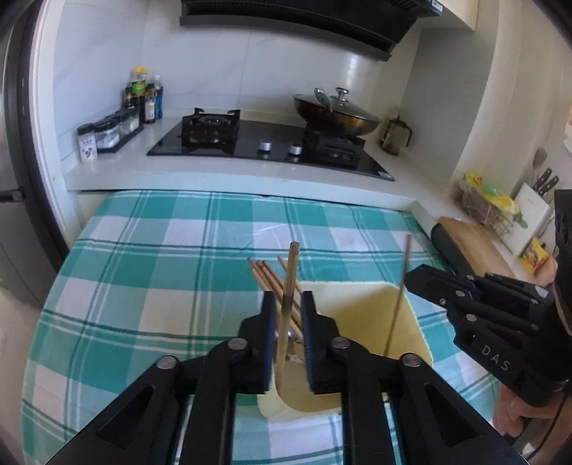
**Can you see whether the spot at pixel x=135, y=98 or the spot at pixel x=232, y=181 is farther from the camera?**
That's the spot at pixel x=135, y=98.

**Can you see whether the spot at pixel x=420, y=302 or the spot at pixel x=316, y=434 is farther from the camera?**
That's the spot at pixel x=420, y=302.

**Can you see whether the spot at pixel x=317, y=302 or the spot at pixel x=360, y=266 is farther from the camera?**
That's the spot at pixel x=360, y=266.

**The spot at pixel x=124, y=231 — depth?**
It's 38.3 centimetres away.

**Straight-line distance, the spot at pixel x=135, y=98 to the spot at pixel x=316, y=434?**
My estimate is 108.3 centimetres.

